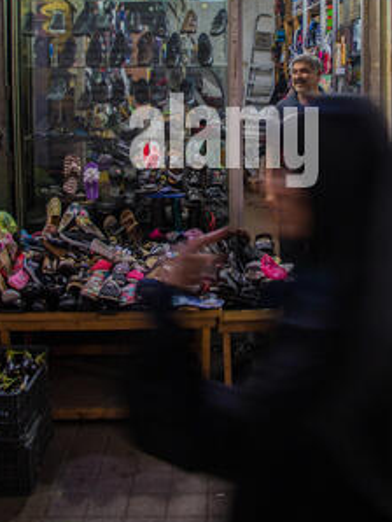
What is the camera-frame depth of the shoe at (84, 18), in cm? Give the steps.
Edge pixels: (93, 2), (78, 36)
Physical size across the line of sight ≈ 33.0 cm
Size in pixels = √((93 − 78)² + (36 − 2)²) = 37 px
Focal length ≈ 690 px
Distance = focal length × physical size / size in pixels = 690 × 33.0 / 37 = 615.4 cm
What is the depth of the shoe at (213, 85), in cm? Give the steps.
Edge pixels: (210, 68), (212, 106)
Physical size across the line of sight ≈ 33.9 cm
Size in pixels = √((212 − 210)² + (106 − 68)²) = 38 px
Distance = focal length × physical size / size in pixels = 690 × 33.9 / 38 = 615.6 cm
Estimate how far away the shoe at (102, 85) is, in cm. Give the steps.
Edge pixels: (100, 71), (102, 103)
Physical size across the line of sight ≈ 28.9 cm
Size in pixels = √((102 − 100)² + (103 − 71)²) = 32 px
Distance = focal length × physical size / size in pixels = 690 × 28.9 / 32 = 623.2 cm
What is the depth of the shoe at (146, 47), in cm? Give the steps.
Edge pixels: (145, 32), (145, 66)
Physical size across the line of sight ≈ 30.6 cm
Size in pixels = 66 − 32 = 34 px
Distance = focal length × physical size / size in pixels = 690 × 30.6 / 34 = 621.0 cm
